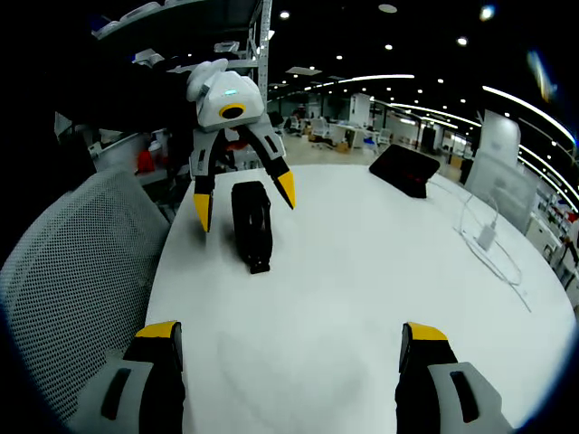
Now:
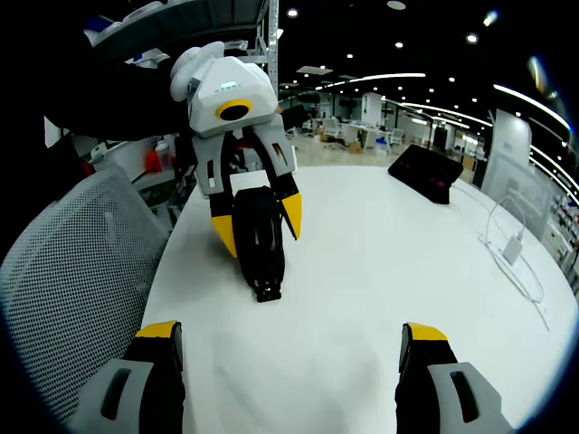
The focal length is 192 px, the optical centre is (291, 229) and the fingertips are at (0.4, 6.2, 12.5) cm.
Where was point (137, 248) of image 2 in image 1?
[141, 243]
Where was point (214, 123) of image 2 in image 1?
[217, 120]
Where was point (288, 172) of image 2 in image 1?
[279, 156]
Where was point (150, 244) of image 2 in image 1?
[153, 239]
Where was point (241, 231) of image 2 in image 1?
[238, 218]
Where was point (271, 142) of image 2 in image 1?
[263, 135]
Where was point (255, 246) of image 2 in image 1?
[249, 226]
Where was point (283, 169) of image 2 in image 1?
[275, 154]
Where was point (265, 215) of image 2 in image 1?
[256, 202]
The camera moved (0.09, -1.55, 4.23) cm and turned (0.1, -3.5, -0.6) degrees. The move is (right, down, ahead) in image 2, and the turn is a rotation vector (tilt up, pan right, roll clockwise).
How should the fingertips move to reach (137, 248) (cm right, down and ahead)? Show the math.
Same point in image 1: (141, 243)
Lens distortion: too large to triangulate
Depth ≈ 20.7 cm
Right of the camera ≈ -21.6 cm
Down from the camera ≈ 2.6 cm
From the fingertips = (right, down, depth) − fingertips = (-21.6, 2.6, 20.7) − (0.4, 6.2, 12.5) = (-22.0, -3.6, 8.2) cm
Between the fingers? no
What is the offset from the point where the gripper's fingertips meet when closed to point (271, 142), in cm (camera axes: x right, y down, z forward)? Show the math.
Same point in image 1: (263, 135)
Lens distortion: small
With the camera's turn undone = (263, 135) rotated by (-0.1, 3.5, 0.6) degrees = (276, 136)
Shift in y = 136 − 142 = -6 px, too small to triangulate
Depth ≈ 17.6 cm
Right of the camera ≈ -1.9 cm
Down from the camera ≈ -8.7 cm
From the fingertips = (right, down, depth) − fingertips = (-1.9, -8.7, 17.6) − (0.4, 6.2, 12.5) = (-2.3, -14.9, 5.1) cm
Between the fingers? no
